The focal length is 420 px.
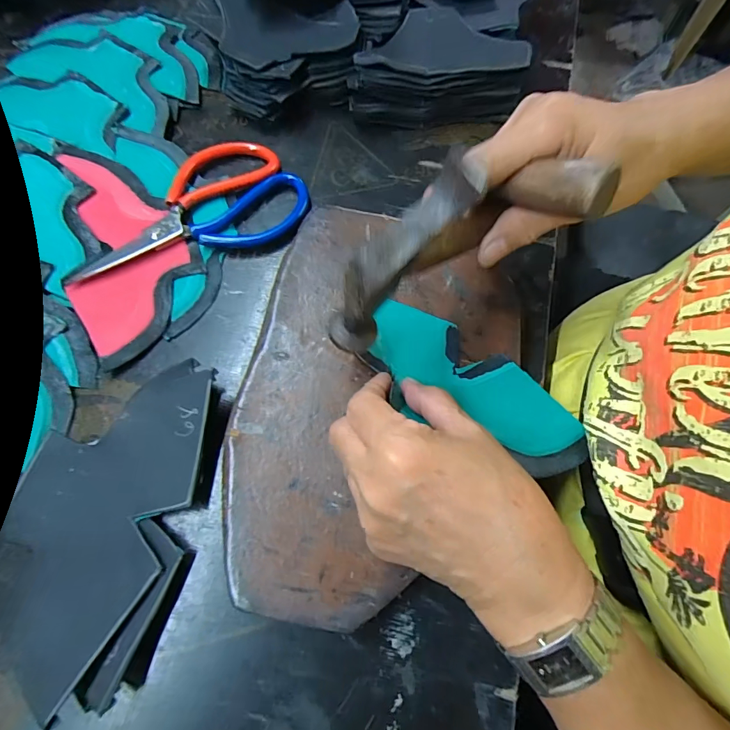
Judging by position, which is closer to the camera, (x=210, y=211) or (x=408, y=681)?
(x=408, y=681)

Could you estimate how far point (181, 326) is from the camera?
29.9 centimetres

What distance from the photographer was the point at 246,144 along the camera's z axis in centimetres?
35.7

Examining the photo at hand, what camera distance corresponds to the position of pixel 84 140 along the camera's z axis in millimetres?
338

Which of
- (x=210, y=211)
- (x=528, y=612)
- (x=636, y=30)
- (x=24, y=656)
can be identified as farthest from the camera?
(x=636, y=30)

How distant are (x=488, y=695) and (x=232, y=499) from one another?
0.17m

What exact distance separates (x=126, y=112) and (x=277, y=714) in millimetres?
454

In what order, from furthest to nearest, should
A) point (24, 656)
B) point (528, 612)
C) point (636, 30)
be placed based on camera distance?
point (636, 30) → point (24, 656) → point (528, 612)

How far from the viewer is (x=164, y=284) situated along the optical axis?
1.004 feet

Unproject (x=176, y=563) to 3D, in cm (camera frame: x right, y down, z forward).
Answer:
(-10.6, 11.2, 23.4)

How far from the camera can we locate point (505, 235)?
0.23 m

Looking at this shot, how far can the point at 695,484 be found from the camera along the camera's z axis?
17.4 centimetres

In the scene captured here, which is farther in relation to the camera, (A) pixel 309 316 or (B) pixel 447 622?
(A) pixel 309 316

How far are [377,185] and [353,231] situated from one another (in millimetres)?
72

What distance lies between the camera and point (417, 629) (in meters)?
0.23

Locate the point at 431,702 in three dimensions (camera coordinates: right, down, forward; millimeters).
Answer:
(36, 180, 222)

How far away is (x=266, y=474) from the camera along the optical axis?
0.24 m

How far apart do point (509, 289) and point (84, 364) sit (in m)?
0.30

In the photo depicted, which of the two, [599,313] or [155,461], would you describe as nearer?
[155,461]

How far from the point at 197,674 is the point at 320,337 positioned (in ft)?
0.66

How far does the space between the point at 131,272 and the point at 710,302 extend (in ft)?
1.16

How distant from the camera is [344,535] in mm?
231

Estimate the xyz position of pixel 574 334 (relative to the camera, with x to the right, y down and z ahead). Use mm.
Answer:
(168, -24, 333)
